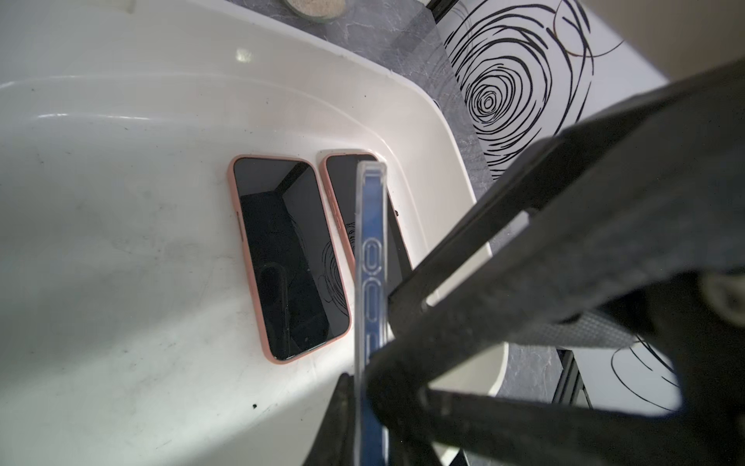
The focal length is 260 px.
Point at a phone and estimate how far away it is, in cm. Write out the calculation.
Pixel: (371, 259)
Endpoints: (354, 313), (386, 313)
Apparent span = 386 - 354 = 32 px
Actual span: about 1.0 cm
Distance from the camera = focal length * actual span / apparent span = 260 * 1.0 / 32 = 8.1 cm
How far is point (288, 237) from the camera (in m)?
0.209
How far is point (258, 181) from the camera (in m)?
0.204
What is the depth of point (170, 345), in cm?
15.6
